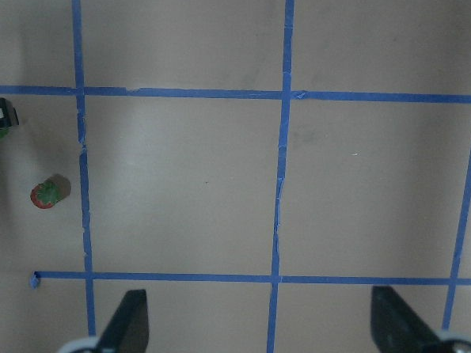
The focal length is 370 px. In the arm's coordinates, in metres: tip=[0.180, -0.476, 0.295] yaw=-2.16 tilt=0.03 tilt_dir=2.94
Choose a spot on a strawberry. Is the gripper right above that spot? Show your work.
Strawberry: at (46, 195)
Spot straight below the gripper: (238, 179)
Error right in the picture ≈ -0.226 m
Error up in the picture ≈ -0.007 m
Picture right, in the arm's axes = (cos(yaw), sin(yaw)) = (cos(-2.16), sin(-2.16)) = (-0.556, -0.831)
Picture up, in the arm's axes = (-sin(yaw), cos(yaw)) = (0.831, -0.556)
Move = error right × picture right + error up × picture up = -0.226 × (-0.556, -0.831) + (-0.007) × (0.831, -0.556) = (0.120, 0.192) m
Goal = tip + move = (0.180, -0.476) + (0.120, 0.192) = (0.300, -0.284) m
Length of the move = √(0.120² + 0.192²) = 0.226 m
Lined up (within 0.02 m)? 0.226 ≥ 0.02, so no
